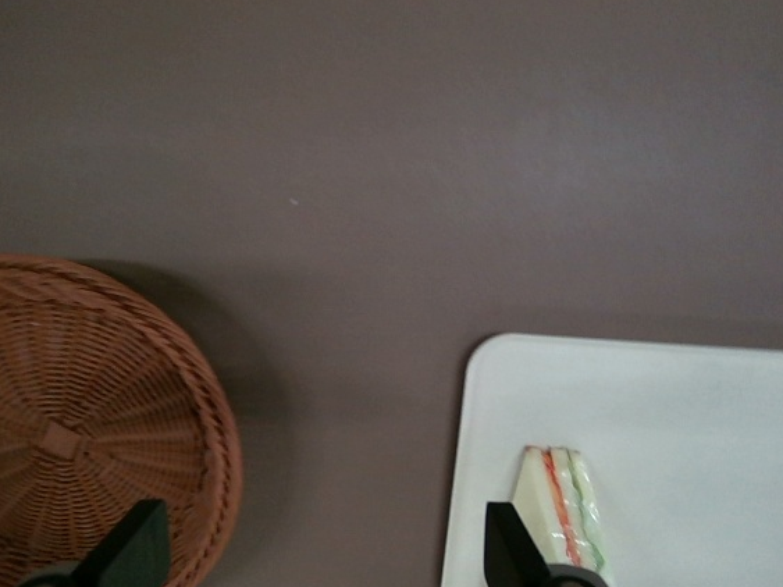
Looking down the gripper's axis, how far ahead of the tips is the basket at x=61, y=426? 0.246 m
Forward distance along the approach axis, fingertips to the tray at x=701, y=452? 0.263 m
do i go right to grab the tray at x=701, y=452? yes
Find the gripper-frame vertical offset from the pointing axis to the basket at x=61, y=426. 0.060 m down
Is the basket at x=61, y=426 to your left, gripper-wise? yes
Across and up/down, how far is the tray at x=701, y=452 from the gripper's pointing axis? 0.285 m right, 0.090 m down
